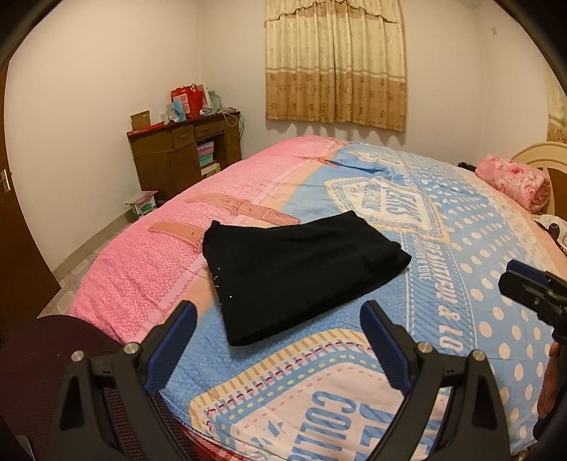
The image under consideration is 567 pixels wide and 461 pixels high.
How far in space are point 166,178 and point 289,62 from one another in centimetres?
171.4

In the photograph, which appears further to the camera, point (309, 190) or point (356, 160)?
point (356, 160)

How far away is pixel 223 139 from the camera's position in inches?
82.52

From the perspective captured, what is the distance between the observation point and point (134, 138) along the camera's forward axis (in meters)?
1.501

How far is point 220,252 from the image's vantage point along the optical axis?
28.5 centimetres

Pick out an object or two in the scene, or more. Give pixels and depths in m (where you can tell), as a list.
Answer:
- brown desk (184, 156): 1.621 m
- rolled pink blanket (514, 181)
- bed (460, 283): 0.276 m

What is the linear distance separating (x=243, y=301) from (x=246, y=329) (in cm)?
3.4

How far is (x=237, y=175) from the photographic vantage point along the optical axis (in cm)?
59.0

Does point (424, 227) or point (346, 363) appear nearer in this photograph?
point (346, 363)

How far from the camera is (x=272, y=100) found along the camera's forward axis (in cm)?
200.5

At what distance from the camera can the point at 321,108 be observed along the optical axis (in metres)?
1.892

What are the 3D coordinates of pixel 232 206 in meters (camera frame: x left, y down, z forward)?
(0.095, -0.075, 0.448)

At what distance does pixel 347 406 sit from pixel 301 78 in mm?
2457

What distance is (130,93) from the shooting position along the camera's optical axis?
1.325m

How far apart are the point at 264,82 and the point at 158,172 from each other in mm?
1509

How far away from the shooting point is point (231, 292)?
0.249m

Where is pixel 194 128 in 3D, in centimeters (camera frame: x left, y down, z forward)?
(74.6, -102.9, 165.7)

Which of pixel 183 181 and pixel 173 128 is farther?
pixel 183 181
